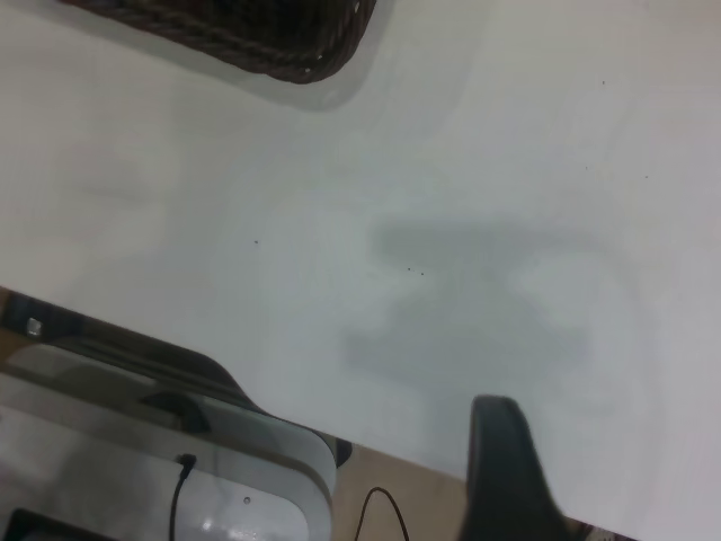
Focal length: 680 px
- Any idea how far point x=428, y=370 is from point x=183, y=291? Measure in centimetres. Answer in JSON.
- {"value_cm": 17.9}
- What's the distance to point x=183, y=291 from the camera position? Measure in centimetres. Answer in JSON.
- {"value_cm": 47.7}
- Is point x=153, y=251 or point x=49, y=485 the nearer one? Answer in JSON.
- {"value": "point x=153, y=251"}
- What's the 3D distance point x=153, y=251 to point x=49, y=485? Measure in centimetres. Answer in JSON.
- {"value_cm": 38.0}
